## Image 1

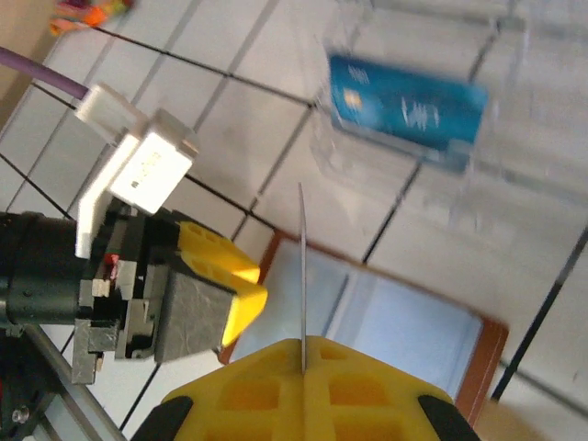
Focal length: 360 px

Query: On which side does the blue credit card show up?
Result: right
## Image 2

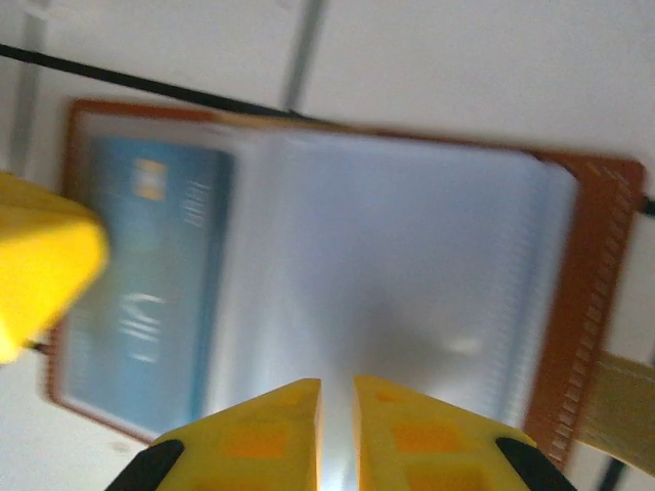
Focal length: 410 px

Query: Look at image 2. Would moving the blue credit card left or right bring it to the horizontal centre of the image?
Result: right
